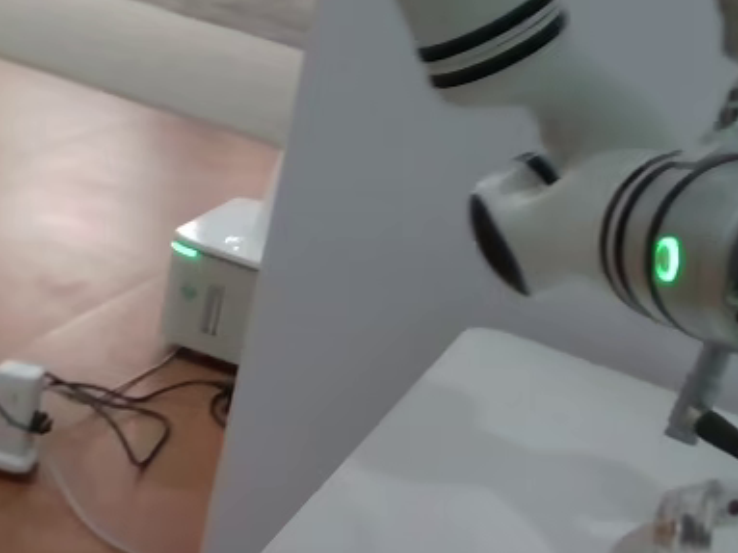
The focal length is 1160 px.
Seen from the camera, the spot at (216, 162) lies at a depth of eleven feet.
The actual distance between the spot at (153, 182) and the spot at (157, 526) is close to five feet.
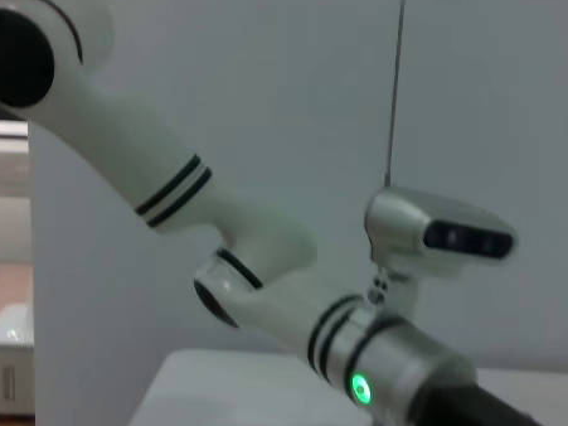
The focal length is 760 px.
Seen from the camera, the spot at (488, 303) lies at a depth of three feet.
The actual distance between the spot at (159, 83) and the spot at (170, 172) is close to one foot.
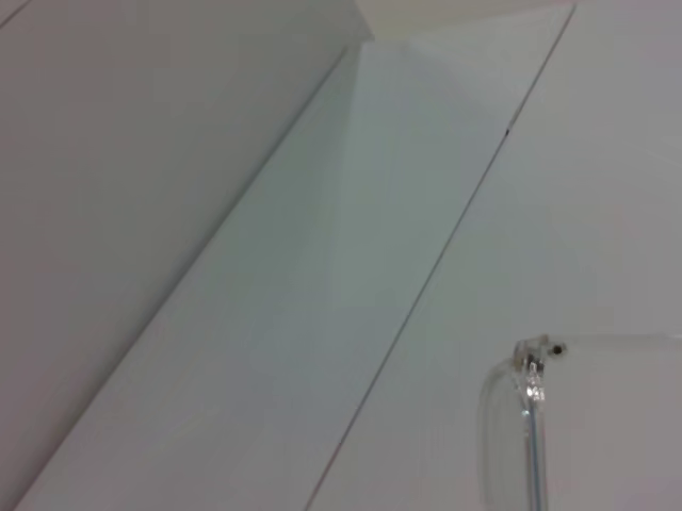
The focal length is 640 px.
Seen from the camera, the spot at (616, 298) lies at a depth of two feet.
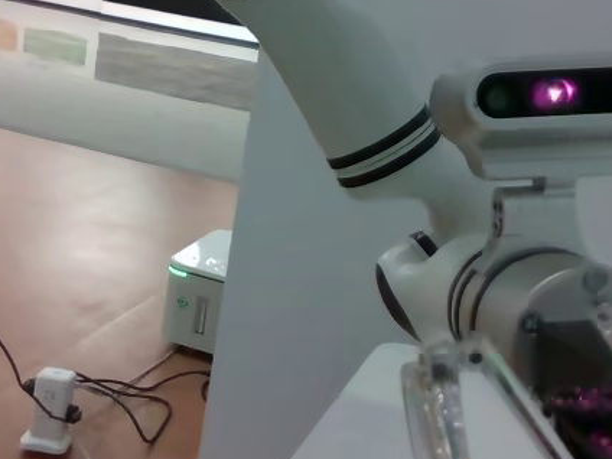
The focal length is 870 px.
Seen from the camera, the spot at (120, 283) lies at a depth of eight feet.
